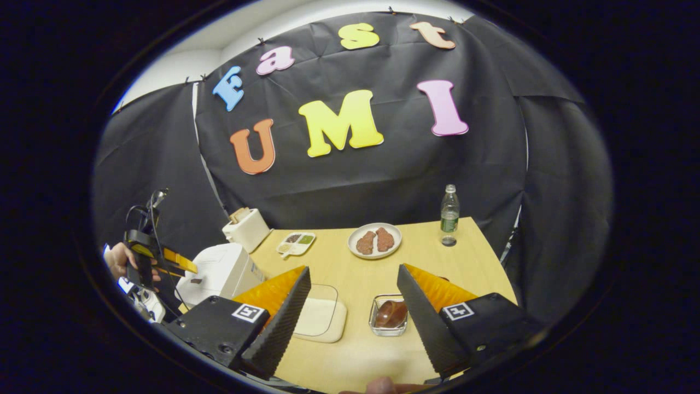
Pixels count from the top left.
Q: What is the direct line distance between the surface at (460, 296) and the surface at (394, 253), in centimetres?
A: 50.1 centimeters
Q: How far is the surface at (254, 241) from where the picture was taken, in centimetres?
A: 75.1 centimeters
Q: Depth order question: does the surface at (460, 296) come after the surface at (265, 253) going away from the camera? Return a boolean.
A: false
